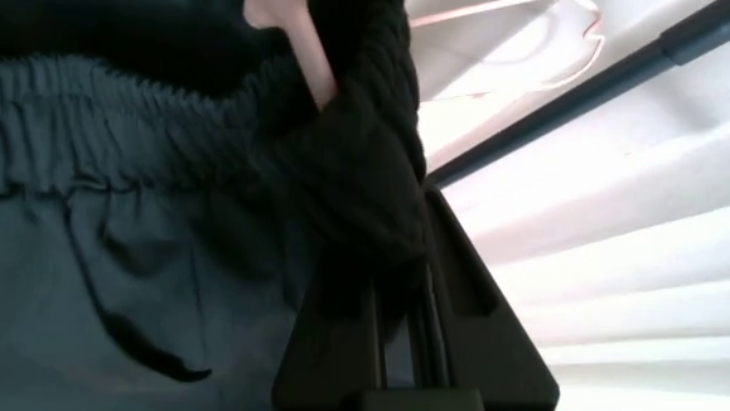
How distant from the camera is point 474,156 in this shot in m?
0.358

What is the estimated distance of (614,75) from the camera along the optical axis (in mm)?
259

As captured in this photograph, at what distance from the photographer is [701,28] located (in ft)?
0.714

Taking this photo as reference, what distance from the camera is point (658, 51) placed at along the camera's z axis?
236 mm

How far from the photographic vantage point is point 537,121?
30.3 centimetres

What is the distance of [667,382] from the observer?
60.7cm
